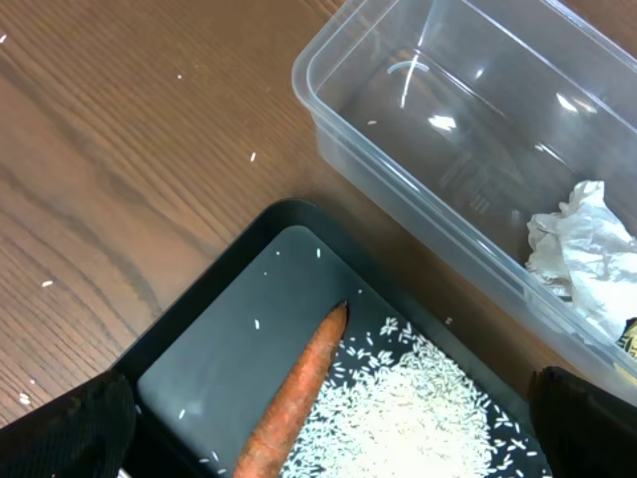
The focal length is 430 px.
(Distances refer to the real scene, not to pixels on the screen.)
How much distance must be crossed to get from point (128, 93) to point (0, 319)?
7.12 inches

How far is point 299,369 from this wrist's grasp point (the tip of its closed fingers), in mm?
185

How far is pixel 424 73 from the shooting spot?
0.32 meters

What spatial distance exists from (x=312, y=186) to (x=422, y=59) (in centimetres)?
12.9

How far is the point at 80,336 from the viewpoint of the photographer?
295mm

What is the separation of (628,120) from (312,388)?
24.9 cm

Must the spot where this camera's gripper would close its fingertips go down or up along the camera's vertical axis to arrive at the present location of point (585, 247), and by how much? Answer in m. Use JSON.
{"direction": "up", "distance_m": 0.029}

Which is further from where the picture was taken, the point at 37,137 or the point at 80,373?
the point at 37,137

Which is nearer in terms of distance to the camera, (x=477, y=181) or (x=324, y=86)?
(x=324, y=86)

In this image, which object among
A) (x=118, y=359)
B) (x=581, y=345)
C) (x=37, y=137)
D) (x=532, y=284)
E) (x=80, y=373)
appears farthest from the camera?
(x=37, y=137)

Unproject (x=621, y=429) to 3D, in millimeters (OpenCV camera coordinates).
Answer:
(48, 30, 66)

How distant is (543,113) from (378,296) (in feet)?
0.56

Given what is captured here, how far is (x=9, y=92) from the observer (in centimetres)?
31.9

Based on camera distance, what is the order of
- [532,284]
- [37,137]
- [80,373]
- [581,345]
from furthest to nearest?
[37,137], [80,373], [581,345], [532,284]

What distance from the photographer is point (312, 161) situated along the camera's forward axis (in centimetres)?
31.4

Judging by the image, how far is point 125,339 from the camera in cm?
29.5

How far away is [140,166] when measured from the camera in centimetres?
31.2

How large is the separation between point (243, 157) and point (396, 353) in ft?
0.57

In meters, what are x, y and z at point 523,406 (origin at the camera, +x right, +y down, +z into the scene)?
(0.138, 0.113, 0.286)

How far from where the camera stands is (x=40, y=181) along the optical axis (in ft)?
1.02

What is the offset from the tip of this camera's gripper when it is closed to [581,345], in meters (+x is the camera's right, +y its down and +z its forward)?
(0.143, 0.025, 0.135)

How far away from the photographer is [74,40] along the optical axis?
0.33 m

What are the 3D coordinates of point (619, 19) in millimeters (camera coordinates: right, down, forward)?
(240, -176, 336)

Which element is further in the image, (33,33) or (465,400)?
(33,33)

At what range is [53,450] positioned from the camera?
0.232ft

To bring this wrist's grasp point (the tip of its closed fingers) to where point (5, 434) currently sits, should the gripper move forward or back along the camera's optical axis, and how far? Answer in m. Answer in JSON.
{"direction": "back", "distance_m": 0.030}

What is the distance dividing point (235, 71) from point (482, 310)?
0.25 meters
